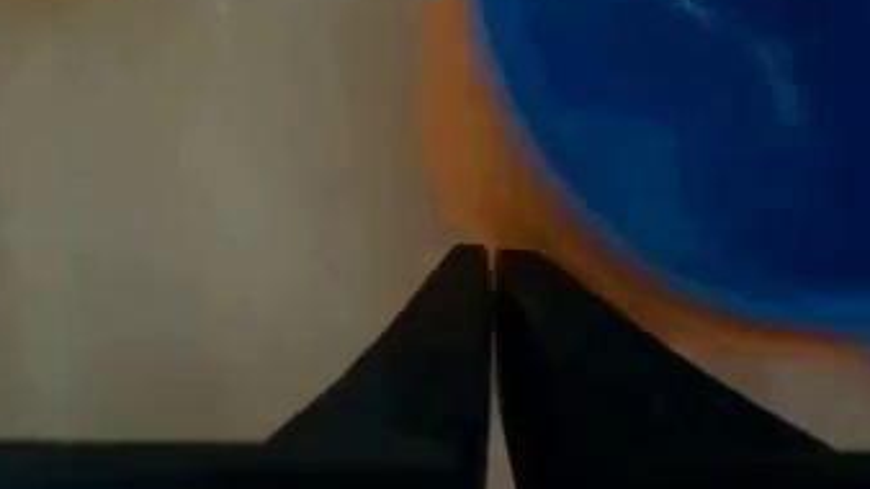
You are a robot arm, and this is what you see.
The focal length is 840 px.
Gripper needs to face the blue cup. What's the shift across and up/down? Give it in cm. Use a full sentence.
Lining the jaws up with the blue cup requires a translation of 5.0 centimetres right and 2.8 centimetres up.
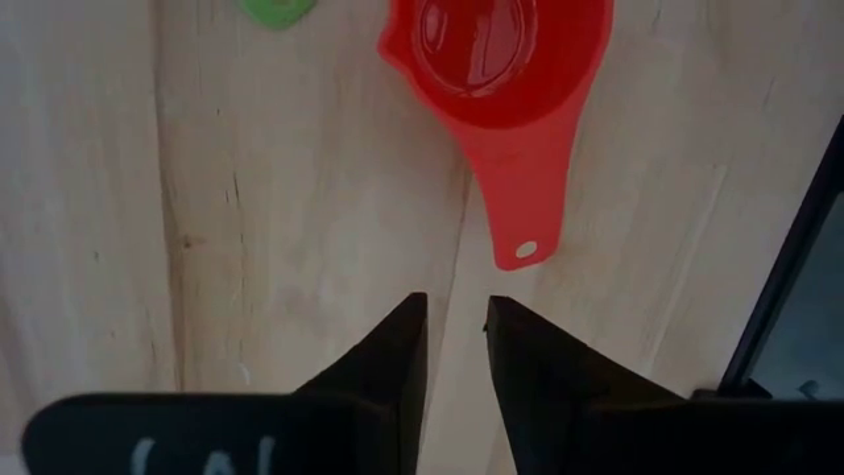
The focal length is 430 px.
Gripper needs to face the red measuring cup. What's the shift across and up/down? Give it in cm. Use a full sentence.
Lining the jaws up with the red measuring cup requires a translation of 2.0 centimetres right and 6.7 centimetres up.
